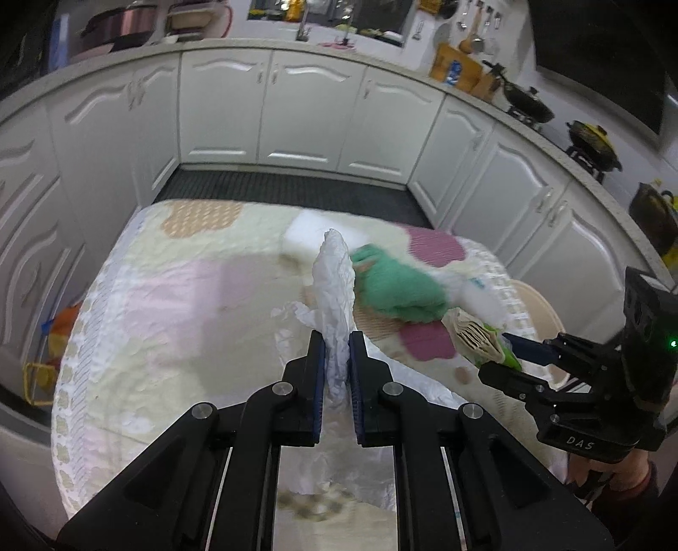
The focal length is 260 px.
Between the table at <169, 296> and the white plastic bag at <334, 279>, the one more in the foreground is the white plastic bag.
The point at <432, 420> has a depth from the camera of 6.3 cm.
From where the picture was taken, the point at <323, 284> is about 12.1 cm away.
